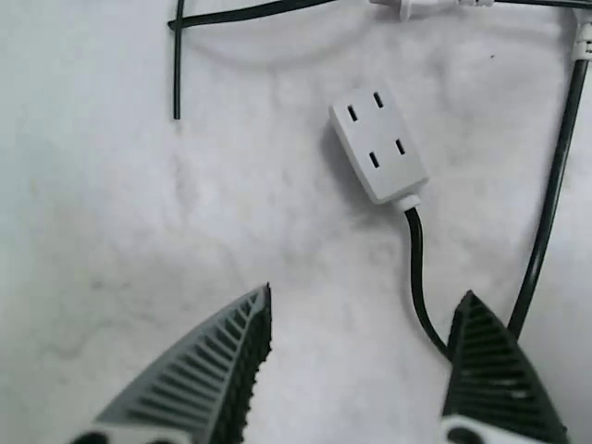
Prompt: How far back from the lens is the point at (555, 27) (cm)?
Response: approx. 17.0cm

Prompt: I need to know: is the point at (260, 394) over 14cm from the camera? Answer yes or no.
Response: yes

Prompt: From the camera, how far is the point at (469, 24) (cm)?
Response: approx. 17.4cm

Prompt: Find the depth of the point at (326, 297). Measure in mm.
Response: approx. 192mm

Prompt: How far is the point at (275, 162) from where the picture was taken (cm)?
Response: approx. 19.0cm

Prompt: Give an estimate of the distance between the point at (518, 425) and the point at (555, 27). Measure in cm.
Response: approx. 16.2cm

